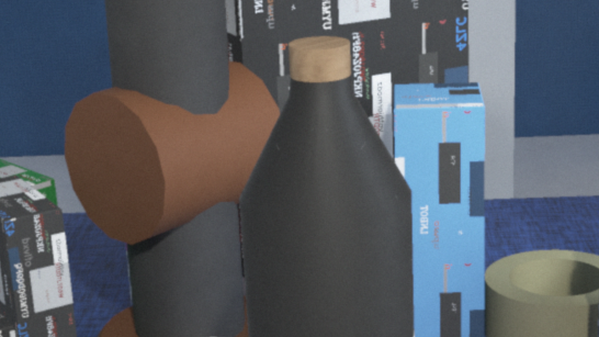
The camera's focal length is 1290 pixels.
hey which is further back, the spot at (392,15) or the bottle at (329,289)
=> the spot at (392,15)
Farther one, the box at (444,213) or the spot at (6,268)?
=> the box at (444,213)
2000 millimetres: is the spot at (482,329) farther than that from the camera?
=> no
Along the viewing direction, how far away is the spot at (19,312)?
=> 807 millimetres
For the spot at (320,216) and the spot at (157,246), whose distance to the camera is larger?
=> the spot at (157,246)
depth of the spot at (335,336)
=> 632 millimetres
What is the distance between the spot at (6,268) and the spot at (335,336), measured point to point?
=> 267 millimetres
